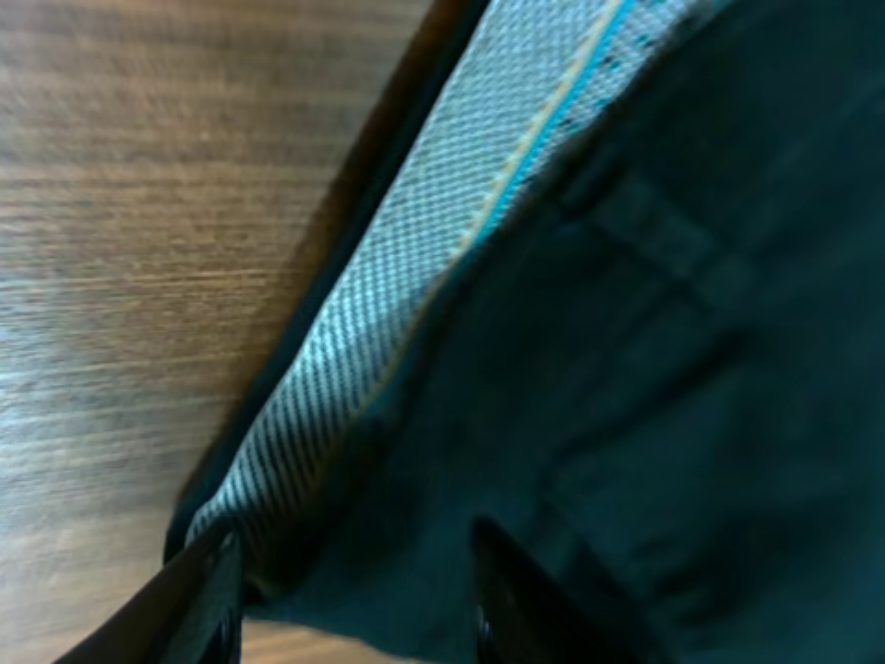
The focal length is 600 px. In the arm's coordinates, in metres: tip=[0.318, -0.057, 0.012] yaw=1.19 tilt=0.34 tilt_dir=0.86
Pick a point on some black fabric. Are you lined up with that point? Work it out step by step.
Black fabric: at (668, 393)
Where the gripper would land: (320, 456)
Error right in the image: about 0.082 m
Error up in the image: about -0.003 m
Image right, in the arm's axes = (cos(yaw), sin(yaw)) = (cos(1.19), sin(1.19)) = (0.372, 0.928)
Image up, in the arm's axes = (-sin(yaw), cos(yaw)) = (-0.928, 0.372)
Move = error right * image right + error up * image up = 0.082 * (0.372, 0.928) + (-0.003) * (-0.928, 0.372) = (0.033, 0.075) m
New position = tip + move = (0.318, -0.057) + (0.033, 0.075) = (0.351, 0.018) m
Distance to move = sqrt(0.033^2 + 0.075^2) = 0.082 m
Lined up (within 0.02 m)? 0.082 >= 0.02, so no
